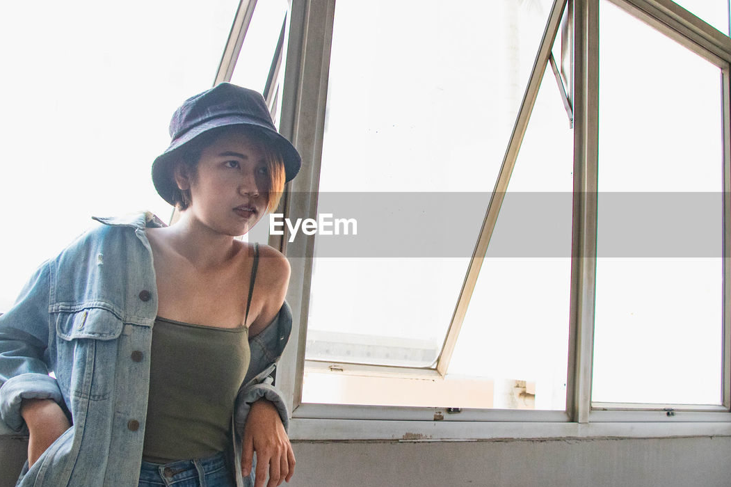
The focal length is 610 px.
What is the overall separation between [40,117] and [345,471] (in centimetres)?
133

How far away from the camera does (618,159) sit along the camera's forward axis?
2.95 metres

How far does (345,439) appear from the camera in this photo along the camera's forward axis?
1709 mm

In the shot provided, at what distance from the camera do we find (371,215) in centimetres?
257

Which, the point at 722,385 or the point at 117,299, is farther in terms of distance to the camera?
the point at 722,385

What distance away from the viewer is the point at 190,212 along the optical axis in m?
1.18

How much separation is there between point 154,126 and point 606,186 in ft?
6.65

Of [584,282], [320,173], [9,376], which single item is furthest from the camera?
[584,282]

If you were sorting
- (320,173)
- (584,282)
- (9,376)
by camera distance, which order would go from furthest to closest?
(584,282)
(320,173)
(9,376)

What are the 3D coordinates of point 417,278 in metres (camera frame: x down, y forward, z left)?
(0.16, 2.81, -0.24)

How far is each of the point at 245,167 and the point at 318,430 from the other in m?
0.84

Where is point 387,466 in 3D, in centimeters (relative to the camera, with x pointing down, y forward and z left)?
(64, 178, -6)

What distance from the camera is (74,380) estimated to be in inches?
39.2

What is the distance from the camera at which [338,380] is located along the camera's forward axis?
8.67ft

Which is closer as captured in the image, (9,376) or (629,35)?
(9,376)

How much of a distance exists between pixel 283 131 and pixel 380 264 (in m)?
1.11

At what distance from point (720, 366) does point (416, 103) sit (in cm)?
194

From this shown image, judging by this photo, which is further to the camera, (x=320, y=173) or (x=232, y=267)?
(x=320, y=173)

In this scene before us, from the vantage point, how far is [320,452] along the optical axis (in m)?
1.66

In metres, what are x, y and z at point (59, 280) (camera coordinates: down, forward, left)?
(0.06, 1.06, 0.53)

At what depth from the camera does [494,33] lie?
2.79 meters

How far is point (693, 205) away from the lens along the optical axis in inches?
122

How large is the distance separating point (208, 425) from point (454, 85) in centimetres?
205
